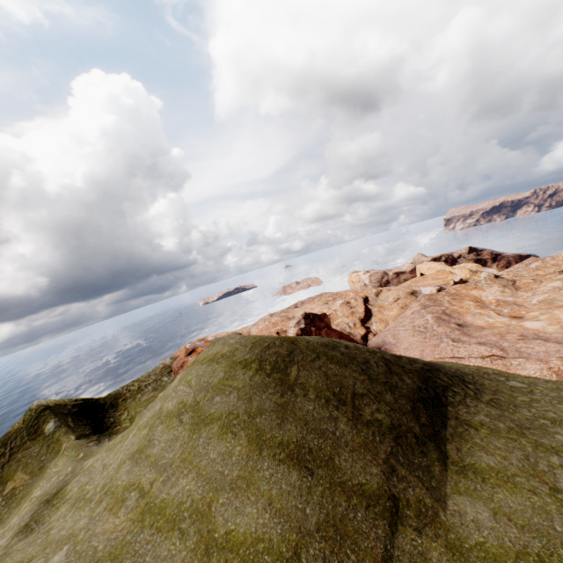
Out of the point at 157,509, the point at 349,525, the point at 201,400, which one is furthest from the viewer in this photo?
the point at 201,400

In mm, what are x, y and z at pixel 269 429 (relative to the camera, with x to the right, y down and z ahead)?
(-457, 5706, 10836)

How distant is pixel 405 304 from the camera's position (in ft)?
162

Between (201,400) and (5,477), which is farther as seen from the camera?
(5,477)

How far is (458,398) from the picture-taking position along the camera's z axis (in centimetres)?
1472

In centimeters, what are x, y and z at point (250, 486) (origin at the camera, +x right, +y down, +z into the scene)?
(-101, 666, 912)

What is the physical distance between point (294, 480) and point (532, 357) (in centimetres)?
2445

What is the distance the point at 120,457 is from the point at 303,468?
31.2ft

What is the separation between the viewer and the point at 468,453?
35.3 ft

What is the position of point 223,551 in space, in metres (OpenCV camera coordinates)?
(-1.60, 7.40, 7.72)

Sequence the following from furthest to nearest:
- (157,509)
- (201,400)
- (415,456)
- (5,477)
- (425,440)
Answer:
1. (5,477)
2. (201,400)
3. (425,440)
4. (415,456)
5. (157,509)

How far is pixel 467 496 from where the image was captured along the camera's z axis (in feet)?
29.8

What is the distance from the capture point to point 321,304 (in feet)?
227

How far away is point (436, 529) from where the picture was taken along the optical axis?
8102 millimetres

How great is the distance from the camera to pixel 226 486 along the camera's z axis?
30.6ft

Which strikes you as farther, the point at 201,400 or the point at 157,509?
the point at 201,400

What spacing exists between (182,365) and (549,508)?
103 ft

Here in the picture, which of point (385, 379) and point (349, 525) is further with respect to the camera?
point (385, 379)

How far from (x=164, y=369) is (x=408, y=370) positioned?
28.6m

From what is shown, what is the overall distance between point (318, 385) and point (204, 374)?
5750mm

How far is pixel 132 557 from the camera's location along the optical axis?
8188 mm

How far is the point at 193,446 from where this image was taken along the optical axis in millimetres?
11188

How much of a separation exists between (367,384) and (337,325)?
125ft
